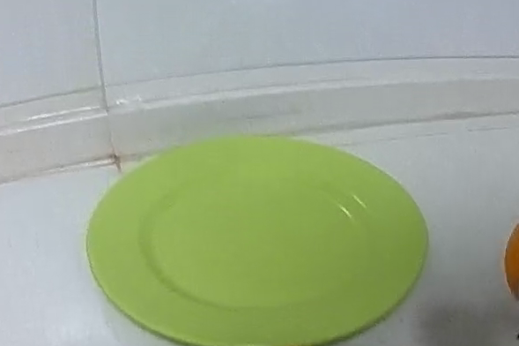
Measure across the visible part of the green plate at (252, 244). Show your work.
Physical span ≈ 21.4 cm
Edge pixels: (86, 244), (426, 244)
Span in the image = 426 − 86 = 340 px
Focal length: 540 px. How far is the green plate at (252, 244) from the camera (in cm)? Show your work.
Distance = focal length × physical span / span in the image = 540 × 21.4 / 340 = 34.0 cm
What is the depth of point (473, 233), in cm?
38.3
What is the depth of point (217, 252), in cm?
34.4
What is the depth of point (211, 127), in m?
0.455
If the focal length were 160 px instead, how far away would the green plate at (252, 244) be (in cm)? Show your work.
Distance = focal length × physical span / span in the image = 160 × 21.4 / 340 = 10.1 cm
